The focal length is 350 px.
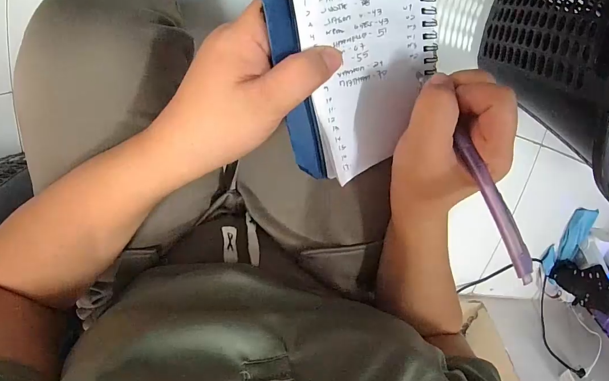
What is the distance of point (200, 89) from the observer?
16.5 centimetres

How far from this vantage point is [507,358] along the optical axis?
75.3 centimetres

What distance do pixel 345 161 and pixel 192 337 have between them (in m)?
0.14

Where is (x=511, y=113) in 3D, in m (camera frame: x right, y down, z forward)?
(0.110, -0.045, 0.160)

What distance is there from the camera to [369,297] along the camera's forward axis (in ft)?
1.06

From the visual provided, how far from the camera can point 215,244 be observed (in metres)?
0.28

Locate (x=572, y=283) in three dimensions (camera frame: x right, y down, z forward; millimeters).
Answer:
(893, 242, 872)

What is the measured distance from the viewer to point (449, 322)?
0.957 ft

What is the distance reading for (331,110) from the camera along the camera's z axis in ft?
0.65

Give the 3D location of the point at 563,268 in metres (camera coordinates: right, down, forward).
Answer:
(0.844, 0.196, 0.884)

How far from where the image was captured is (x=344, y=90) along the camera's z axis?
0.641 ft

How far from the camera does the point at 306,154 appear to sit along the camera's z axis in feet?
0.71

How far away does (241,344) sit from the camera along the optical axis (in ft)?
0.59
